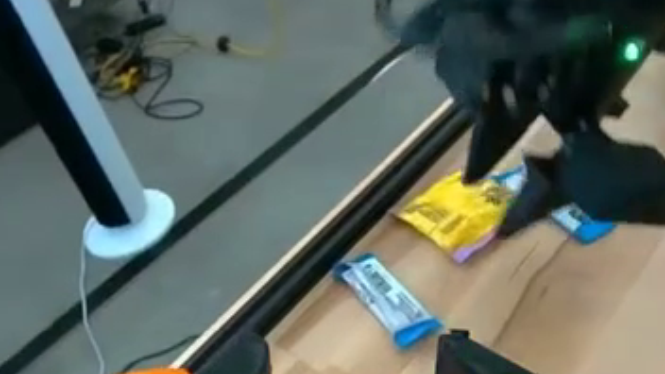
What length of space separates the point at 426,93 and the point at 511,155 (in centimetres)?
165.1

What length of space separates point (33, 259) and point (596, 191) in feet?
6.22

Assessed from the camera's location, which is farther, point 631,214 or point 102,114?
point 102,114

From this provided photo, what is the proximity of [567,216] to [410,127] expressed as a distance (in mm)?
1572

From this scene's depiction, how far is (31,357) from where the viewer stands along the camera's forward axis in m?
1.55

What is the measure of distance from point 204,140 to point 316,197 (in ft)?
1.85

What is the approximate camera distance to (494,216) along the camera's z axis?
1.523 feet

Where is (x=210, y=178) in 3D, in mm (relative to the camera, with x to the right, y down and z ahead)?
(-400, -25, 2001)

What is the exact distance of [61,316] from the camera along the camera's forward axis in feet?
5.39

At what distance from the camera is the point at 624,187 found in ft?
0.98

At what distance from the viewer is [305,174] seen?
1.92 metres

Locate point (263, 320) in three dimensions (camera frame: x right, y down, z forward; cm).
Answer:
(-4.9, 9.4, 42.1)

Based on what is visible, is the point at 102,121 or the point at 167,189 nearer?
the point at 102,121

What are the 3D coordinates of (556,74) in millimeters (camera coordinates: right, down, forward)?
(119, -59, 340)

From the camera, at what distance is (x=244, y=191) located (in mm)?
1909

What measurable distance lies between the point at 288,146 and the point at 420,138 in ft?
5.03

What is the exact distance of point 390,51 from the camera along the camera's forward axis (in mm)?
2387

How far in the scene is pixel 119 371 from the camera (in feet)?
4.80

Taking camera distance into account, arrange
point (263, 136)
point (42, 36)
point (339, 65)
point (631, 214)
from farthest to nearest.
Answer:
point (339, 65), point (263, 136), point (42, 36), point (631, 214)

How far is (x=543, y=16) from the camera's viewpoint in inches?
12.42

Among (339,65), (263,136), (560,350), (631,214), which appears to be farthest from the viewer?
(339,65)

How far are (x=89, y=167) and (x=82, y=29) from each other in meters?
1.56
